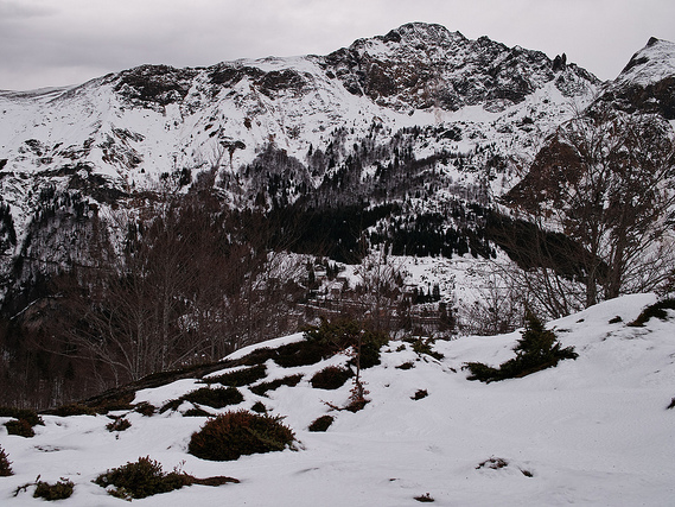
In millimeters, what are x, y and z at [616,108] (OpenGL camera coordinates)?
(10859, 5643, -16123)

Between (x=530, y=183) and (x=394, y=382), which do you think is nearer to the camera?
(x=394, y=382)

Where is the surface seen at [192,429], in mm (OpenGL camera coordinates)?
(-2535, -3070, -7080)

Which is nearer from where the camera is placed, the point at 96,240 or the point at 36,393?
the point at 96,240

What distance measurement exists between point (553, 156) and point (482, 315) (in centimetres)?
2028

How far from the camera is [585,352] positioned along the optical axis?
30.7 ft

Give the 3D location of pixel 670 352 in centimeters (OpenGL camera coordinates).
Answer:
(645, -191, -802)

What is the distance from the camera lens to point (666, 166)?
572 inches

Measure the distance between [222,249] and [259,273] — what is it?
2333 mm

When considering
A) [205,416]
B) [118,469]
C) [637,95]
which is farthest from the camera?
[637,95]

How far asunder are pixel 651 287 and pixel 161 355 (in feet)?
67.5

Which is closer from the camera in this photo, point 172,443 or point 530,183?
point 172,443

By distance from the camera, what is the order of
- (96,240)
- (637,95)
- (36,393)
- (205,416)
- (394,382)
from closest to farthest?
(205,416) → (394,382) → (637,95) → (96,240) → (36,393)

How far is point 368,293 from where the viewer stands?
1001 inches

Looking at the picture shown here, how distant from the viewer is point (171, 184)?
21317 millimetres

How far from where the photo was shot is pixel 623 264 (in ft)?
49.4

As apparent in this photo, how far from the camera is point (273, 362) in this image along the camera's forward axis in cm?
1259

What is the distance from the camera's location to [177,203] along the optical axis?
19.2m

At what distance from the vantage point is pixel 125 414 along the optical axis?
9.05m

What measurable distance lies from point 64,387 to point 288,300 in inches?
2188

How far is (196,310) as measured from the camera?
20.9 meters

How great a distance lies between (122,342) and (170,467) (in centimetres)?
2200

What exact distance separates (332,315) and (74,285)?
13524mm
